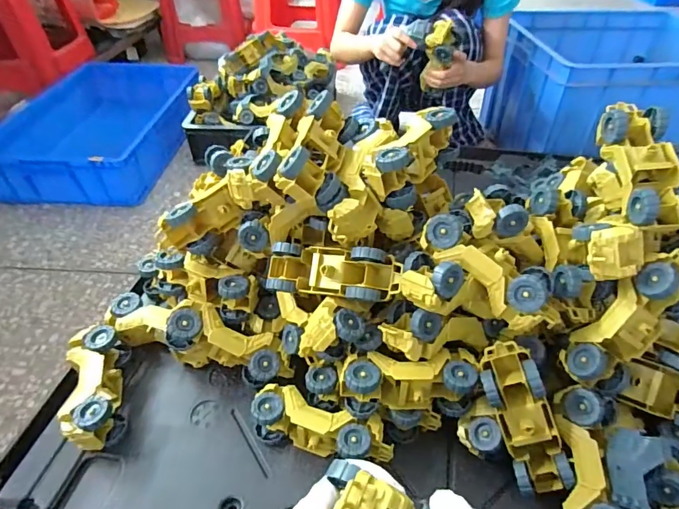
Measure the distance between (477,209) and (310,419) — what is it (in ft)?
1.04

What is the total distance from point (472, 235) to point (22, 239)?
1.05 m

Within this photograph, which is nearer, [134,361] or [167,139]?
[134,361]

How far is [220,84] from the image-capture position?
51.80 inches

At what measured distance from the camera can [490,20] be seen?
3.253 ft

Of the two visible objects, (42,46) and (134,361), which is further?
(42,46)

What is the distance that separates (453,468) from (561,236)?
0.31 meters

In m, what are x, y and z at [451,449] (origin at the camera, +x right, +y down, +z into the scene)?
(0.143, 0.247, 0.527)

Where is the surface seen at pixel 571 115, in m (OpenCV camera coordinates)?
(0.543, -0.321, 0.972)

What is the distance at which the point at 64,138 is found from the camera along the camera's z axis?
1361 mm

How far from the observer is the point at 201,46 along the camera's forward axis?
1.86 metres

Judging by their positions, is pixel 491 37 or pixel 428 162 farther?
pixel 491 37

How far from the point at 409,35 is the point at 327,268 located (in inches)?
22.68

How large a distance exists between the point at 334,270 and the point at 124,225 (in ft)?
2.49

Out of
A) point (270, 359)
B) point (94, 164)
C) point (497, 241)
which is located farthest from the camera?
point (94, 164)

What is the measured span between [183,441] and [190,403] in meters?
0.05

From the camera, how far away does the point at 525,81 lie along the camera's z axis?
1102mm

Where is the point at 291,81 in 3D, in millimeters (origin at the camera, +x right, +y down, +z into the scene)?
(-129, -488, 1245)

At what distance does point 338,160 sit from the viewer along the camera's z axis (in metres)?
0.53

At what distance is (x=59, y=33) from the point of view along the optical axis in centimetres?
158.5

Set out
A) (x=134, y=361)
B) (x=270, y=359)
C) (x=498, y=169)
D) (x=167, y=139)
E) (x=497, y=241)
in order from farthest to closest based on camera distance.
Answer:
(x=167, y=139) → (x=498, y=169) → (x=134, y=361) → (x=270, y=359) → (x=497, y=241)

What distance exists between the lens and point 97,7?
1.65 metres

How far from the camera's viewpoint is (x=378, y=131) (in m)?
0.54
